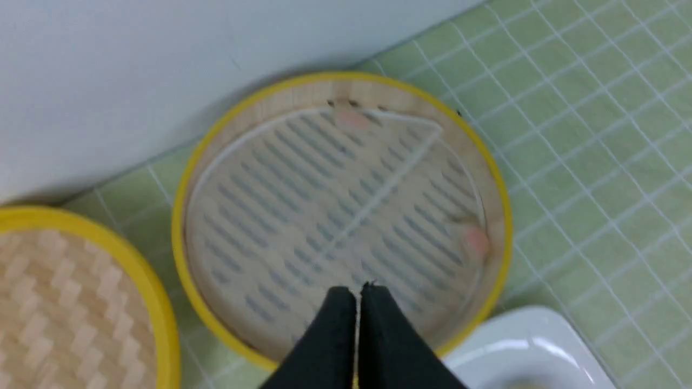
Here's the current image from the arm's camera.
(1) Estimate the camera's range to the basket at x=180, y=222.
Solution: It's about 35.7 centimeters away.
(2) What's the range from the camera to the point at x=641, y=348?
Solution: Close to 42.7 centimeters.
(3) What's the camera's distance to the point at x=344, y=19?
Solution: It's 37.4 centimeters away.
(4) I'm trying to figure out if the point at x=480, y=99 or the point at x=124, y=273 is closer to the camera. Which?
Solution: The point at x=124, y=273.
